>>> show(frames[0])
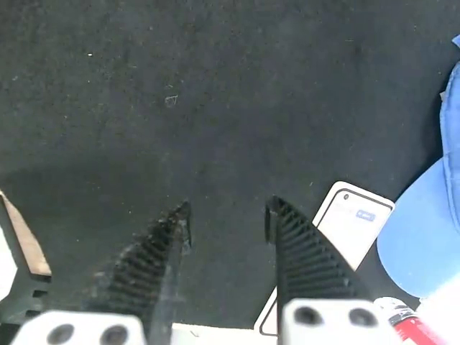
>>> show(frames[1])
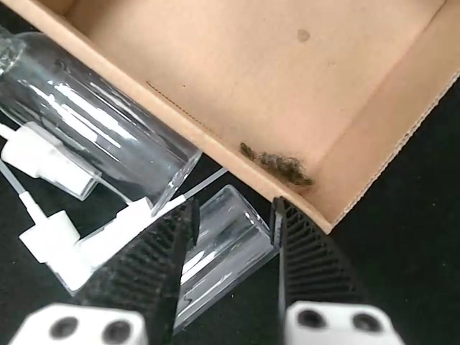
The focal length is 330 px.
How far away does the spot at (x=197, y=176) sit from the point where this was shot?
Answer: 17.6 cm
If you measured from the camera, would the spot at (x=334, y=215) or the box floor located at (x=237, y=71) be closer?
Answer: the spot at (x=334, y=215)
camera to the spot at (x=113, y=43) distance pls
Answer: 16.1 cm
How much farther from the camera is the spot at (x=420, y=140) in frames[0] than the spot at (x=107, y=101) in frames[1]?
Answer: 12.2 cm
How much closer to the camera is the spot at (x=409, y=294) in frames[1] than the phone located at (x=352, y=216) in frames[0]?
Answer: 8.3 cm
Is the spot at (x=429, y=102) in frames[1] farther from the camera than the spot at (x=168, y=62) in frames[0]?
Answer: nope
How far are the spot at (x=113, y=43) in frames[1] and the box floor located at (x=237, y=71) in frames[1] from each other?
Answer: 6.3 cm
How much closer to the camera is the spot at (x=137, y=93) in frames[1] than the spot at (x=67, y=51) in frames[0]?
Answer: 5.5 cm
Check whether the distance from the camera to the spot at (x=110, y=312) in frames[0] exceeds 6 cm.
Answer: yep
